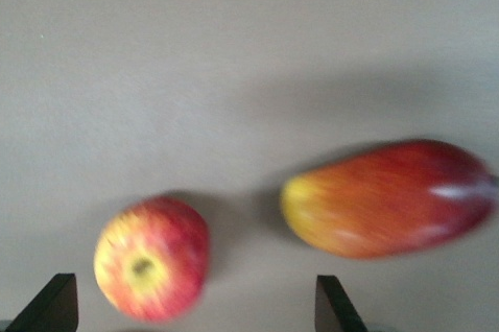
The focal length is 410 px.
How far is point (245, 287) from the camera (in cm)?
29.0
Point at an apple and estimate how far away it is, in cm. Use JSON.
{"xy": [149, 258], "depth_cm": 23.0}
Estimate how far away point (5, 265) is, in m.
0.31
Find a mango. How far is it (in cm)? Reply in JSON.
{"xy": [390, 198], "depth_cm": 22.0}
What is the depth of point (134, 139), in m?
0.29
